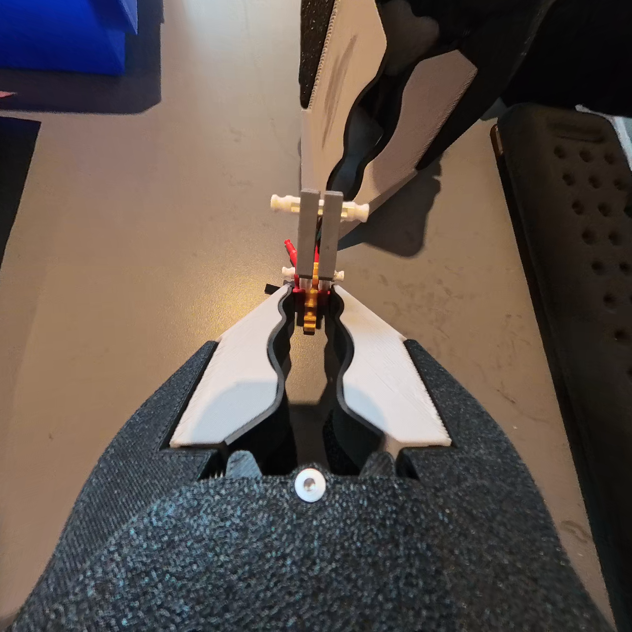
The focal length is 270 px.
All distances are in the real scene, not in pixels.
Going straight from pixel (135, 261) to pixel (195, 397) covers 11 cm.
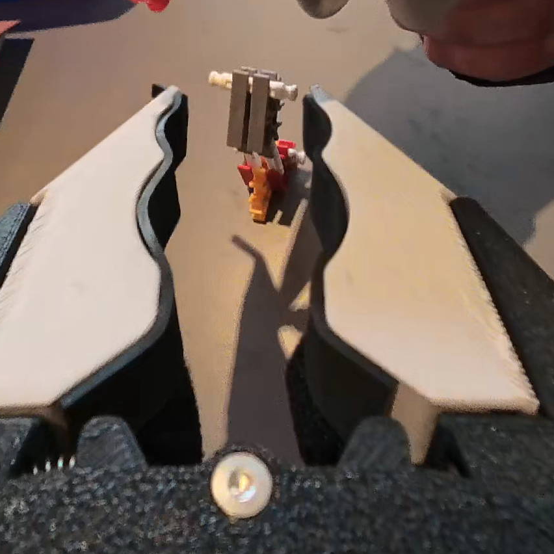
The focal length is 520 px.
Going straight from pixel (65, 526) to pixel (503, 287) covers 6 cm.
